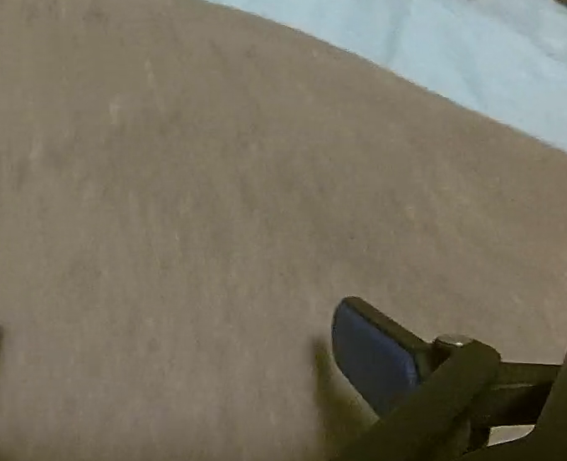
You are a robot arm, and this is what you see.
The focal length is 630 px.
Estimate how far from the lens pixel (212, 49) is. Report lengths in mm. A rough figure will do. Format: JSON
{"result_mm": 239}
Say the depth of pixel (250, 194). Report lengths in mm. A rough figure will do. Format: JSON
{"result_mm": 207}
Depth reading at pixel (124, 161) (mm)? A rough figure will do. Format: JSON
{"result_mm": 199}
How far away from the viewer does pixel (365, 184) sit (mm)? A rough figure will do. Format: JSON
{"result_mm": 226}
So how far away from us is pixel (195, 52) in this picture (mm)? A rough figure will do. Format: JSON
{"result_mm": 236}
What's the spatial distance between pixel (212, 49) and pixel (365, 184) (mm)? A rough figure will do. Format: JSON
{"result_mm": 80}
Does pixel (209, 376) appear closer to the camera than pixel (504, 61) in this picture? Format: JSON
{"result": true}
